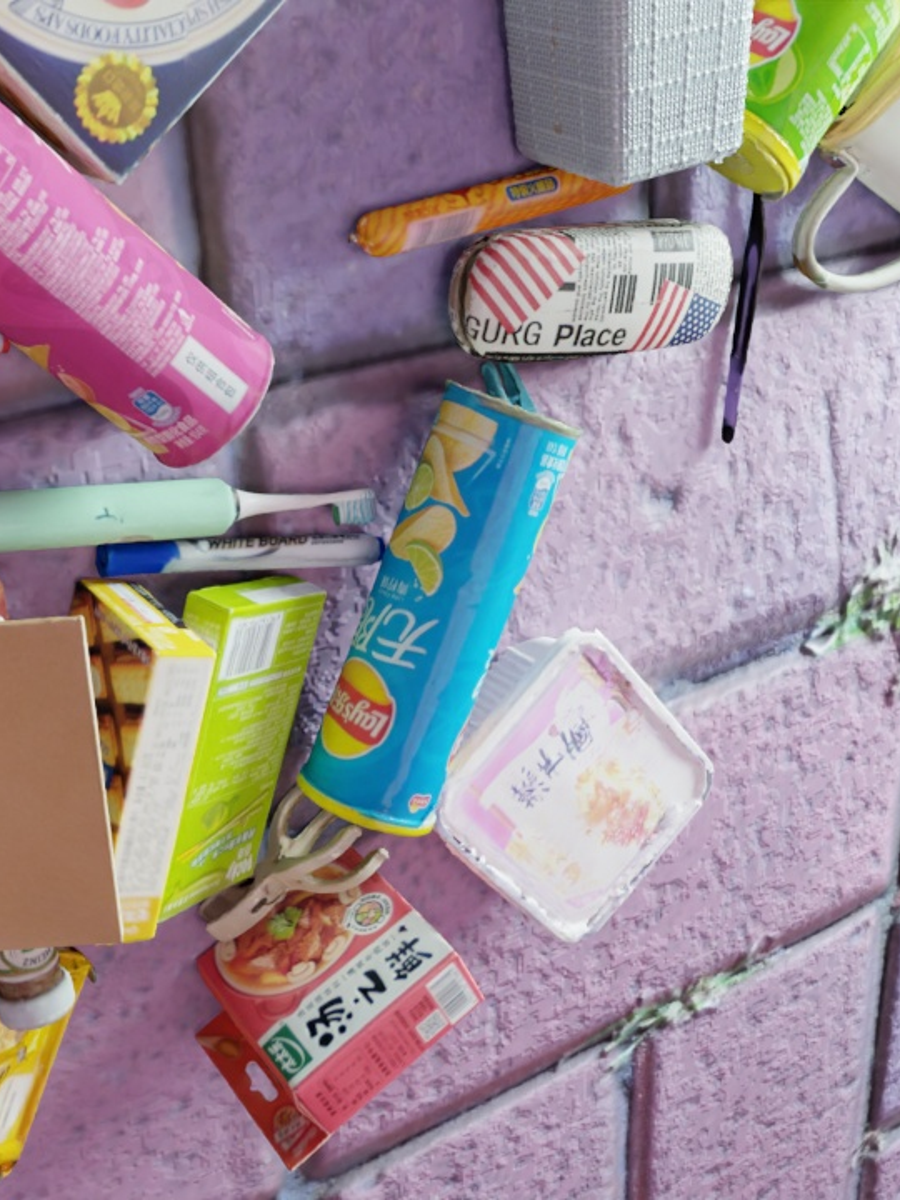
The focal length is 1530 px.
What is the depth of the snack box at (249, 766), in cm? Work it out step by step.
Opposite edges: (262, 577), (172, 918)
Physical size across the line of sight ≈ 16.6 cm
Apparent size = √((262 − 172)² + (918 − 577)²) = 353 px
Depth = focal length × physical size / apparent size = 1530 × 16.6 / 353 = 71.9 cm
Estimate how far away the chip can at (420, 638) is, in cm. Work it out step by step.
Opposite edges: (514, 403), (354, 825)
Physical size across the line of sight ≈ 21.8 cm
Apparent size = √((514 − 354)² + (825 − 403)²) = 451 px
Depth = focal length × physical size / apparent size = 1530 × 21.8 / 451 = 74.0 cm
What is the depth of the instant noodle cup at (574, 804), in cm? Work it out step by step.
Opposite edges: (641, 677), (478, 876)
Physical size across the line of sight ≈ 14.3 cm
Apparent size = √((641 − 478)² + (876 − 677)²) = 257 px
Depth = focal length × physical size / apparent size = 1530 × 14.3 / 257 = 85.1 cm
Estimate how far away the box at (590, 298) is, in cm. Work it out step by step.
Opposite edges: (449, 300), (731, 280)
Physical size across the line of sight ≈ 13.9 cm
Apparent size = √((731 − 449)² + (300 − 280)²) = 283 px
Depth = focal length × physical size / apparent size = 1530 × 13.9 / 283 = 75.1 cm
